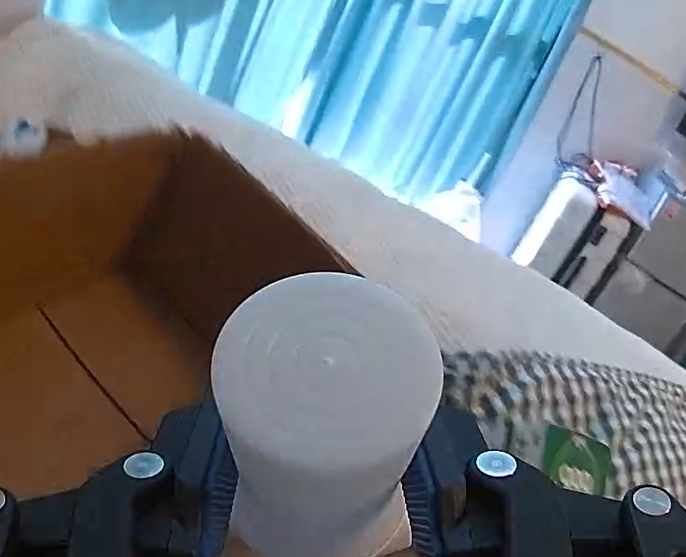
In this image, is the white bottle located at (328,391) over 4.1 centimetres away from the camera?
yes
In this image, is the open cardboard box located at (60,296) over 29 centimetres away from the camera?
yes
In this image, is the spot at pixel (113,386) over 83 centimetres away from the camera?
no
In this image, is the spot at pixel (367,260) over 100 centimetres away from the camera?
no
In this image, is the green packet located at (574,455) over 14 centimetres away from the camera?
yes
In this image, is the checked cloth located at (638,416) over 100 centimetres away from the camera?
no
